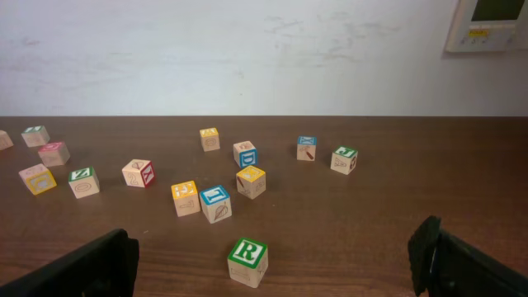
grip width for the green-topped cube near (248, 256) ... 1.5 inches
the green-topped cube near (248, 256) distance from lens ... 10.0 inches
